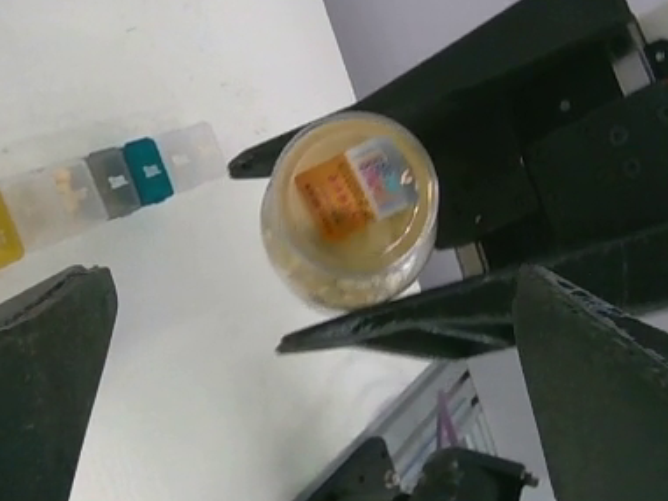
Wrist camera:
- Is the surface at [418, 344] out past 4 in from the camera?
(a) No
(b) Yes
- (b) Yes
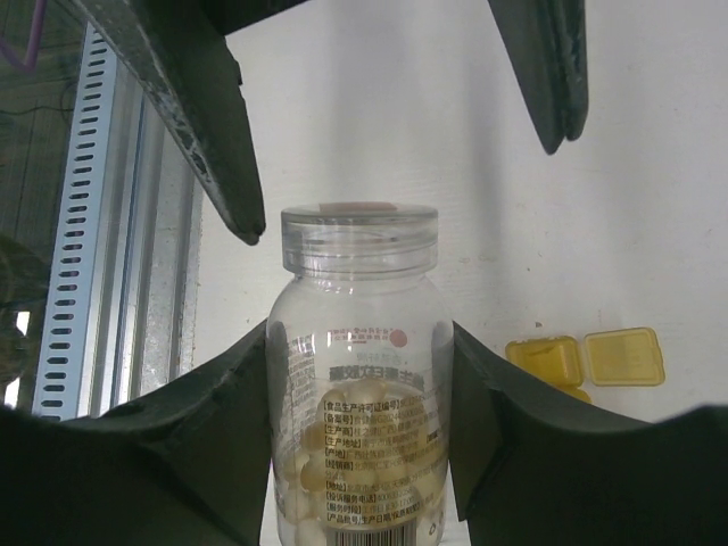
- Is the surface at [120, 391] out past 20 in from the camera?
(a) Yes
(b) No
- (b) No
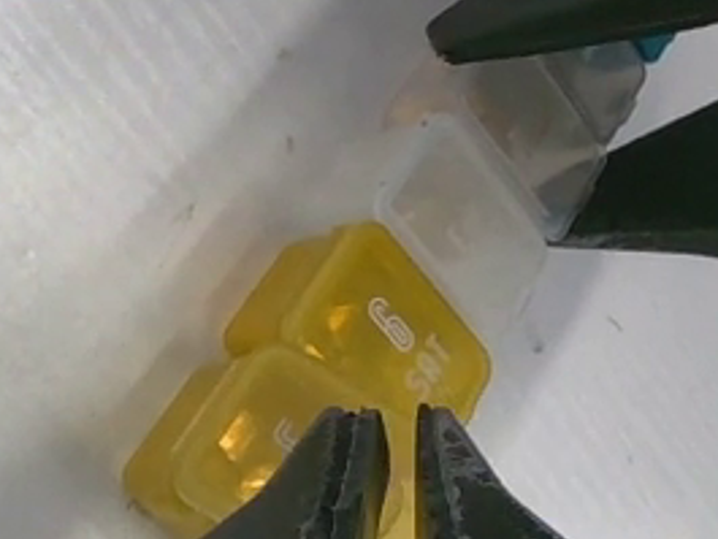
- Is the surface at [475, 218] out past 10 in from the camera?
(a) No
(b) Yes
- (a) No
